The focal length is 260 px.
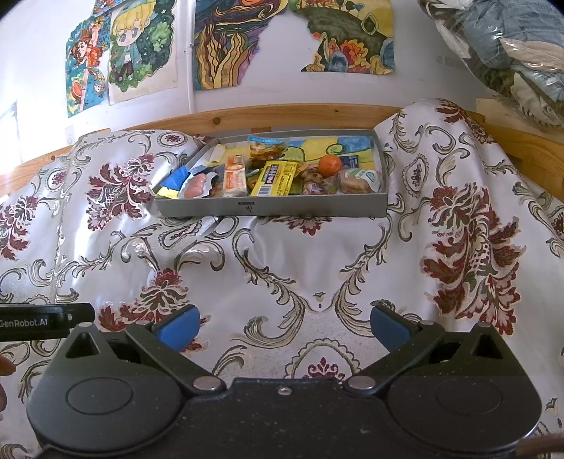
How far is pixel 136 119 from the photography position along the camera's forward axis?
0.645 meters

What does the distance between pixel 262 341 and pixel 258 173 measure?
0.277 meters

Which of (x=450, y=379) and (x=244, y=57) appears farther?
(x=244, y=57)

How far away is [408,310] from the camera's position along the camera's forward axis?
0.684 ft

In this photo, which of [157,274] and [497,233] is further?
[157,274]

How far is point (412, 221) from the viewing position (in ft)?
1.056

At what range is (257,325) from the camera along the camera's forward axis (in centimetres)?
25.1

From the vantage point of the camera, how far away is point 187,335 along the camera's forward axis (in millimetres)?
107

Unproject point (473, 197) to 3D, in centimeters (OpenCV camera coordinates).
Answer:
(20.2, -4.9, 22.7)

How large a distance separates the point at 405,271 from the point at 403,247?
1.84 inches

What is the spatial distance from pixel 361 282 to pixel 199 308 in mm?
183

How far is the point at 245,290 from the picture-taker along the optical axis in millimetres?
299

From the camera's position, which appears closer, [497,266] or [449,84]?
[497,266]

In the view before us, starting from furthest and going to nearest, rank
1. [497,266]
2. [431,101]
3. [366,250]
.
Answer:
[431,101] → [366,250] → [497,266]

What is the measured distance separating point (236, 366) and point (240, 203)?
216 mm

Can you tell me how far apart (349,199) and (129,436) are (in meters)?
0.310

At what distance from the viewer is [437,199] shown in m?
0.274

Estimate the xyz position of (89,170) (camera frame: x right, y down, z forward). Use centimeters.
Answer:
(-39.9, -14.9, 41.0)

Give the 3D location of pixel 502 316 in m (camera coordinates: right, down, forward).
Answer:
(0.172, 0.058, 0.151)

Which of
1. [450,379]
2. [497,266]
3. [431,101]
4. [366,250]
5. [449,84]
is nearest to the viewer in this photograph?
[450,379]

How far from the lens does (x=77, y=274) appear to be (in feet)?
0.961

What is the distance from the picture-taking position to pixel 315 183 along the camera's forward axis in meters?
0.358

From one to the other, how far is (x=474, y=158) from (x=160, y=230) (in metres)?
0.466
